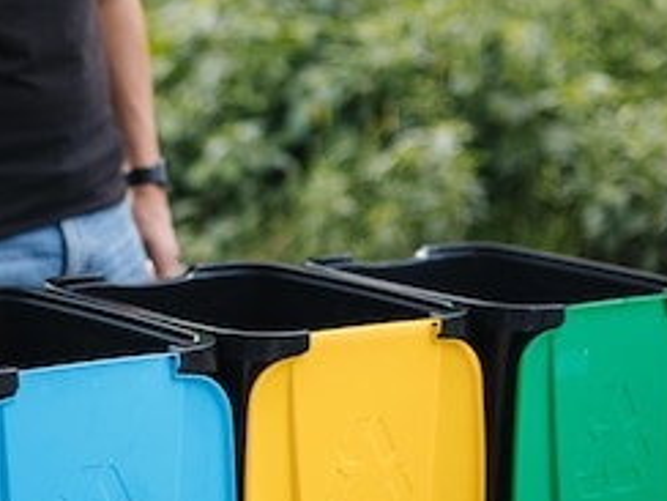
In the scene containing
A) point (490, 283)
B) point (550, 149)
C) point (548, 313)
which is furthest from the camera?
point (550, 149)

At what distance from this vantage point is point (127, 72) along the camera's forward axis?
3.14m

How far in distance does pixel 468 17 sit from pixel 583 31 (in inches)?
20.1

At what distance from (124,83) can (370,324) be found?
2.89 ft

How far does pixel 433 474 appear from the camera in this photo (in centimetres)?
244

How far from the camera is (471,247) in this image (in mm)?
2949

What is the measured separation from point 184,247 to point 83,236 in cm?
345

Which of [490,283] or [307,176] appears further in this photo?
[307,176]

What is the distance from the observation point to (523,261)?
2941 mm

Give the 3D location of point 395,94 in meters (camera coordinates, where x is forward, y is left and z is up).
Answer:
(6.31, -0.21, 0.54)

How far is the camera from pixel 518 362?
251cm

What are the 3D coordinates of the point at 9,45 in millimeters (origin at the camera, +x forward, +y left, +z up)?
(2740, 491, 310)

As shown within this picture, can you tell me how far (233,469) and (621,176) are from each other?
150 inches

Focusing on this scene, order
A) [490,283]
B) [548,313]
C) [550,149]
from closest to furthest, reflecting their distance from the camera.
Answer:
[548,313]
[490,283]
[550,149]

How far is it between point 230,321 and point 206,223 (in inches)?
148

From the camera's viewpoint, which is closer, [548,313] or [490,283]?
[548,313]

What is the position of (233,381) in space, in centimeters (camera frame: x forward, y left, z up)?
(227, 12, -16)

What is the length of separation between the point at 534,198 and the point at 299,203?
2.56ft

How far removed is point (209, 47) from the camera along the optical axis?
22.0ft

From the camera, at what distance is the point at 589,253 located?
5970mm

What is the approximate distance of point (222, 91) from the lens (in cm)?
654

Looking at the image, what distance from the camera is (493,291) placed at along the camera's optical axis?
298 cm
